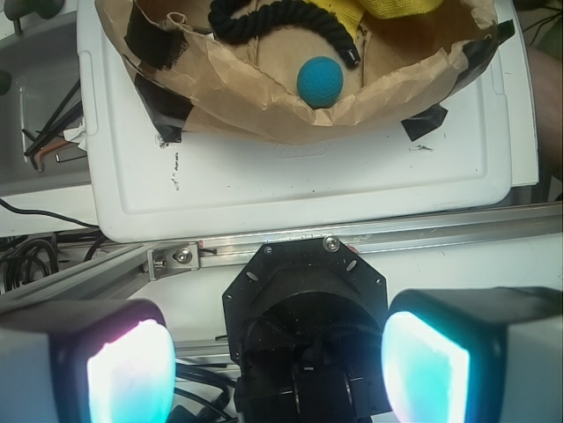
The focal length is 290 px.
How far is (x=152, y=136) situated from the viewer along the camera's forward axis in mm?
274

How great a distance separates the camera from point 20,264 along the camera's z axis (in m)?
0.270

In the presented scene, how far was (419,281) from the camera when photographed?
0.267 metres

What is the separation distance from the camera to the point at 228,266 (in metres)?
0.269

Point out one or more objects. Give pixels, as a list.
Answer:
- blue ball (319, 81)
